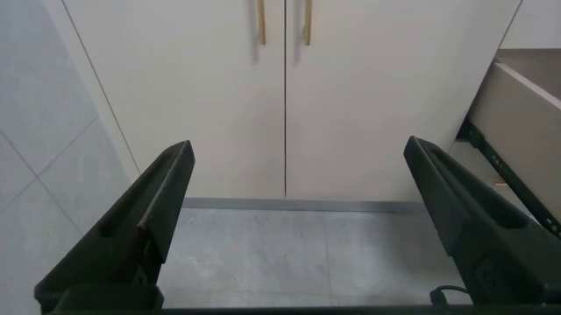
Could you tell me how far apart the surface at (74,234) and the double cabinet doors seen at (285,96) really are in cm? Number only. 57.0
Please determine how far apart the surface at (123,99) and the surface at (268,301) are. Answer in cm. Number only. 63.7
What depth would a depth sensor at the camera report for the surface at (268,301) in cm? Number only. 77.0
